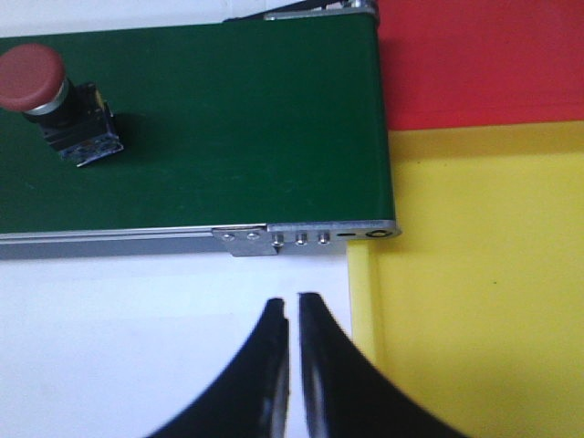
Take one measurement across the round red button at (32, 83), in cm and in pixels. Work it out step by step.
Real size ≈ 3.3 cm
Edge pixels: (32, 44), (32, 109)
Size in pixels = 109 - 44 = 65 px
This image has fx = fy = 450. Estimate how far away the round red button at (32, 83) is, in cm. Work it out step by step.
Distance from the camera = focal length · real size / size in pixels = 450 · 3.3 / 65 = 22.8 cm
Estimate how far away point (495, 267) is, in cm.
31.5
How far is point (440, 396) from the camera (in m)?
0.292
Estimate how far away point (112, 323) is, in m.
0.326
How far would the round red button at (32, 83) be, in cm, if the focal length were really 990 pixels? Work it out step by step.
Distance from the camera = focal length · real size / size in pixels = 990 · 3.3 / 65 = 50.3 cm
